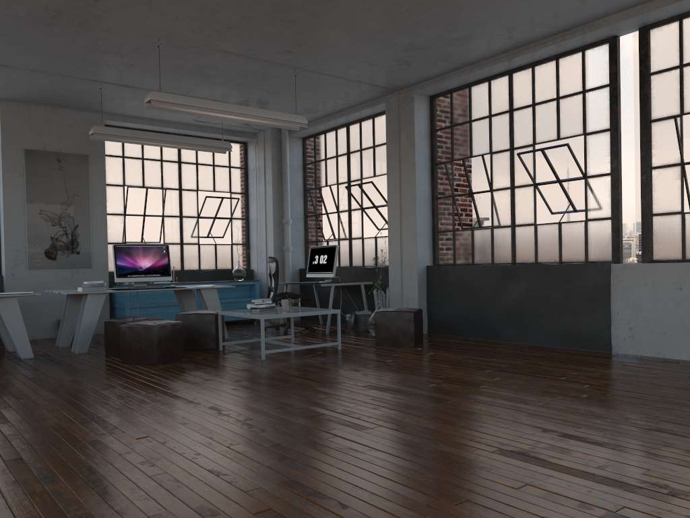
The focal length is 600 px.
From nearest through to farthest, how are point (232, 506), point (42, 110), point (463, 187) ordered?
point (232, 506), point (463, 187), point (42, 110)

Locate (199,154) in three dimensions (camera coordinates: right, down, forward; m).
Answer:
(-2.46, -2.05, 10.13)

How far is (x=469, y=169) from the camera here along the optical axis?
7400 mm

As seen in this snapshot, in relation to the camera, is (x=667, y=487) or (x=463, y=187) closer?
(x=667, y=487)

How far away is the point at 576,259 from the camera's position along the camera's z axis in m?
6.41

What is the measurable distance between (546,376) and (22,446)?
3.71 meters

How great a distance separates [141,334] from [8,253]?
351cm

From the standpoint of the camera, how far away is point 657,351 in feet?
18.4

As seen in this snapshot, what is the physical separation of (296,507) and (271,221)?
805 cm

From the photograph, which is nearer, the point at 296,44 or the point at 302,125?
the point at 296,44

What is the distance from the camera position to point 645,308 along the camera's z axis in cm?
570

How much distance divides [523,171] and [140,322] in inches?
178

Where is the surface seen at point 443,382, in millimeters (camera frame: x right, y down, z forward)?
(762, 832, 4642)

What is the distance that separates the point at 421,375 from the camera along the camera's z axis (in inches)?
196

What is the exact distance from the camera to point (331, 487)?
2493 millimetres

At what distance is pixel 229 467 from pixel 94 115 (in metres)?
7.51

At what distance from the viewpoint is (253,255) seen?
1059 cm

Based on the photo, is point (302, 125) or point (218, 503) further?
point (302, 125)

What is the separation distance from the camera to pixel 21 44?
20.1ft

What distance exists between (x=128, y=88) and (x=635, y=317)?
6544mm

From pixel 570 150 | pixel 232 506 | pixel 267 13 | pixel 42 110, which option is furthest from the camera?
pixel 42 110

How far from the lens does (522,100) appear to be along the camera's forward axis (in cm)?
689

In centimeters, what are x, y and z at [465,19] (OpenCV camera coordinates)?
(115, -246, 573)
